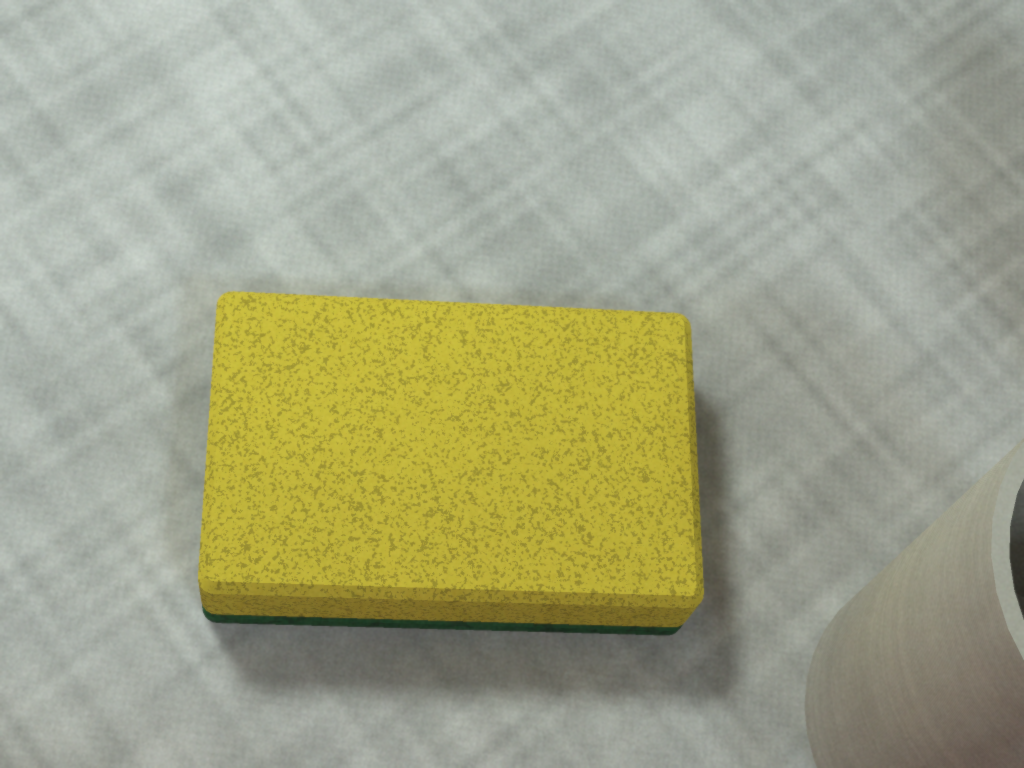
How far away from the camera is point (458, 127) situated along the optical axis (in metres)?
0.43

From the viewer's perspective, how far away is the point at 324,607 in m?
0.36

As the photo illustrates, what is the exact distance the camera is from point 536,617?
0.37 metres

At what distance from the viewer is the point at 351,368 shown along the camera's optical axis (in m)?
0.37

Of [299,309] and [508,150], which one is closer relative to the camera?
[299,309]

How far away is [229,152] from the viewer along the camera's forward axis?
1.365 feet

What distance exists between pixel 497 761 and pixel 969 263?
6.68 inches

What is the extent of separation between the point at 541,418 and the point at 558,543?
28 millimetres

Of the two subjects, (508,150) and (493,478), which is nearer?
(493,478)

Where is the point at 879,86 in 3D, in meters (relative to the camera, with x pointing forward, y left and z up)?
(0.446, -0.094, 0.076)

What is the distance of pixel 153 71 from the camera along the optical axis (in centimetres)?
42.2

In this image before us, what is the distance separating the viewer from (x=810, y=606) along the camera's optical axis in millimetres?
389

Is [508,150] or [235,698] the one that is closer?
[235,698]

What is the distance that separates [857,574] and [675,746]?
0.192ft

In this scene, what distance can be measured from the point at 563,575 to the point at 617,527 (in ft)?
0.05

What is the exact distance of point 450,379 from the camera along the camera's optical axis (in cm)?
37.2

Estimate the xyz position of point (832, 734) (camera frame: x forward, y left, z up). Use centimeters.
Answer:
(36.2, -6.6, -7.2)

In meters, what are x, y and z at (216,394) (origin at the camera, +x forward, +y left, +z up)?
(0.365, 0.062, -0.002)

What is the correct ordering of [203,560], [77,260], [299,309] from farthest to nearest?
[77,260] → [299,309] → [203,560]

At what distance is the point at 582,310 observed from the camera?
0.38 m

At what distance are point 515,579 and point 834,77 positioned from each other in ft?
0.55

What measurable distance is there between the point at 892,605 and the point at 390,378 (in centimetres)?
11.4

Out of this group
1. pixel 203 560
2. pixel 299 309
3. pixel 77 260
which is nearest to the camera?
pixel 203 560
